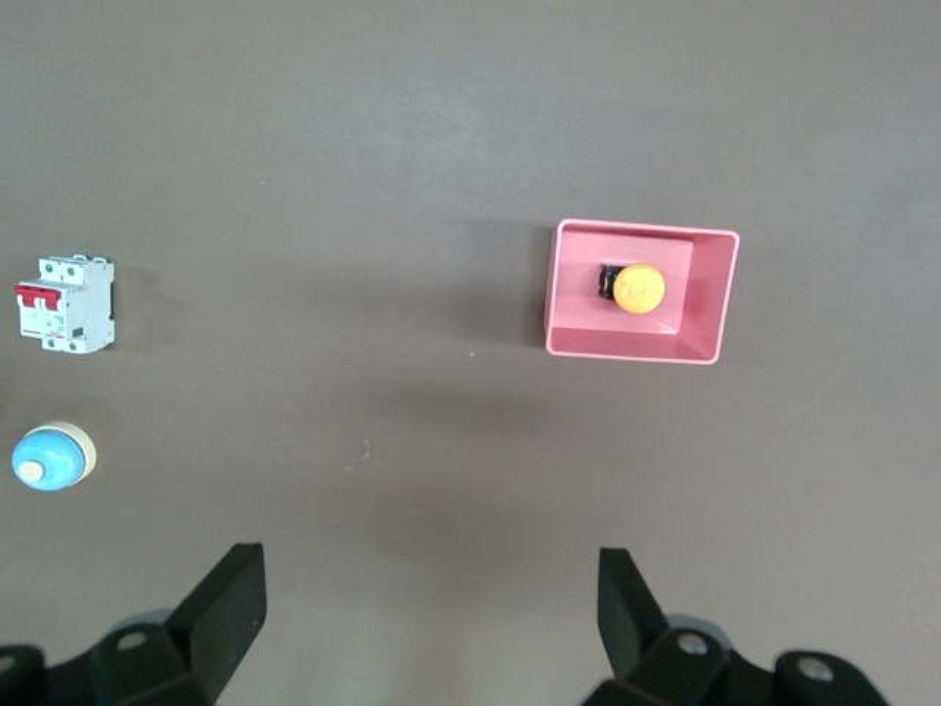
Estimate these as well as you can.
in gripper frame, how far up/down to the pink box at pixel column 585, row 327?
Up by 4.3 centimetres
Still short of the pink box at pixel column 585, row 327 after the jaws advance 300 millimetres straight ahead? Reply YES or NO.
YES
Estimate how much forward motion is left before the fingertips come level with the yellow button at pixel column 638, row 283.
About 28.9 centimetres
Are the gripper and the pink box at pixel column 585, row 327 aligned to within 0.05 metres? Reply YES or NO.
NO
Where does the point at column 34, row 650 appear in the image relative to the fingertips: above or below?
Below
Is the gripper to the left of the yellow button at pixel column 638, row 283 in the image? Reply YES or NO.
YES
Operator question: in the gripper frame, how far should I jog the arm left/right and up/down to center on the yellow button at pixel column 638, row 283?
Right by 14.2 centimetres; up by 8.3 centimetres
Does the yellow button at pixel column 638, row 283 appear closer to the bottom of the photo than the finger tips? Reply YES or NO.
NO
